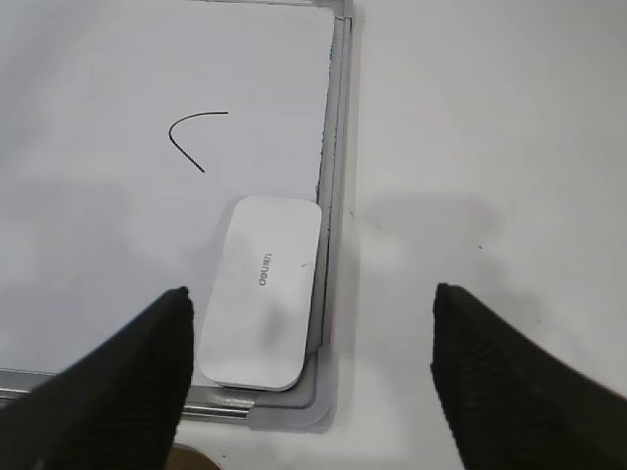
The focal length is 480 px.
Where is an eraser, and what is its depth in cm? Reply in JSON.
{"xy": [262, 290], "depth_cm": 29.0}
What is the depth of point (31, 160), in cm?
39.7
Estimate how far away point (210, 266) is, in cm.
33.8
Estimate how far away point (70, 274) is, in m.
0.335
